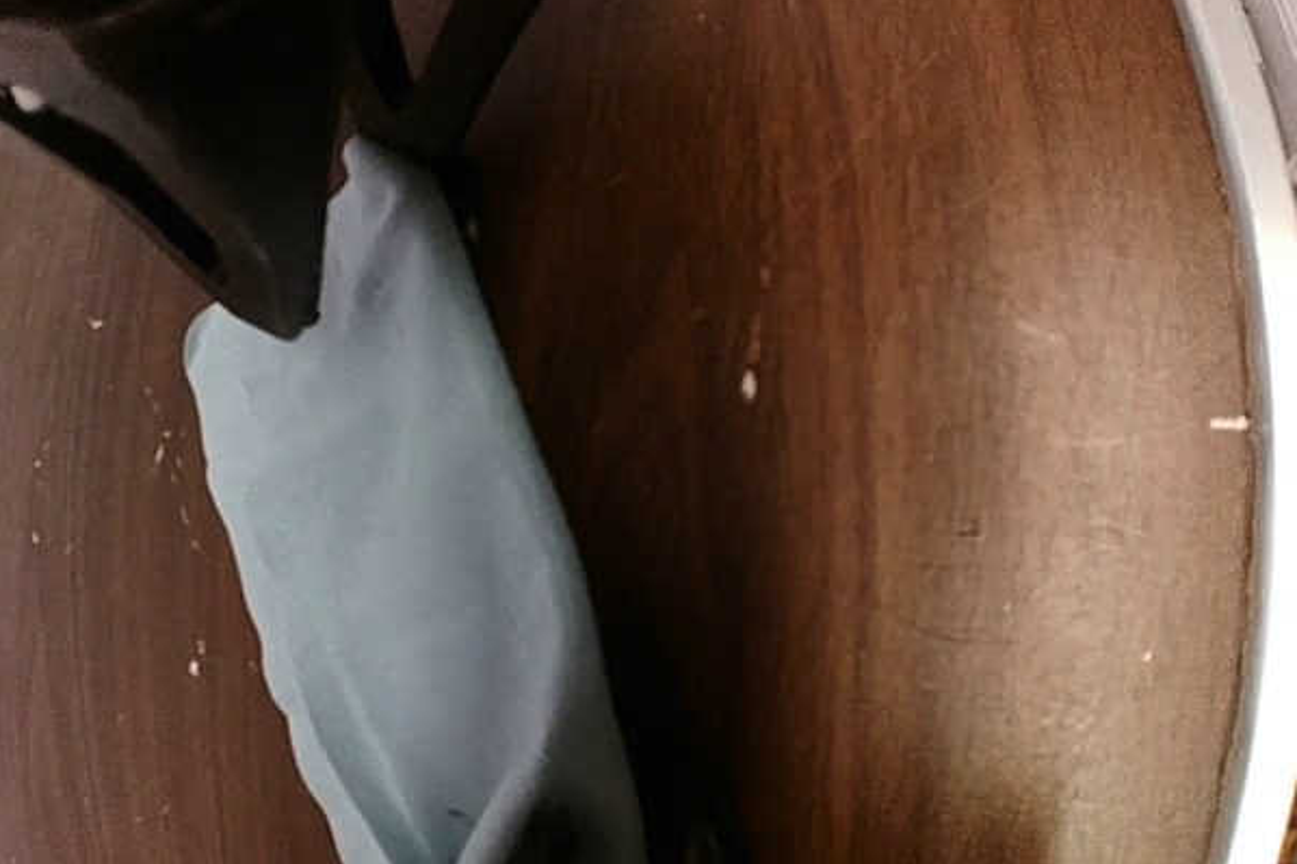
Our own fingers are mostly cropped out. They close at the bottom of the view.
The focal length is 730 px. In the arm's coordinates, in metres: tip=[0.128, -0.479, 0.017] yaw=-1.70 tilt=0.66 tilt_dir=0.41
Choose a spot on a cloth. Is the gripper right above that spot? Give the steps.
Cloth: at (414, 585)
Where the gripper would land: (637, 843)
Error right in the image ~ -0.039 m
Error up in the image ~ 0.036 m
Image right, in the arm's axes = (cos(yaw), sin(yaw)) = (cos(-1.70), sin(-1.70)) = (-0.129, -0.992)
Image up, in the arm's axes = (-sin(yaw), cos(yaw)) = (0.992, -0.129)
Move = error right * image right + error up * image up = -0.039 * (-0.129, -0.992) + 0.036 * (0.992, -0.129) = (0.041, 0.034) m
Goal = tip + move = (0.128, -0.479) + (0.041, 0.034) = (0.169, -0.445) m
Distance to move = sqrt(0.041**2 + 0.034**2) = 0.053 m
Lined up (within 0.02 m)? 0.053 >= 0.02, so no
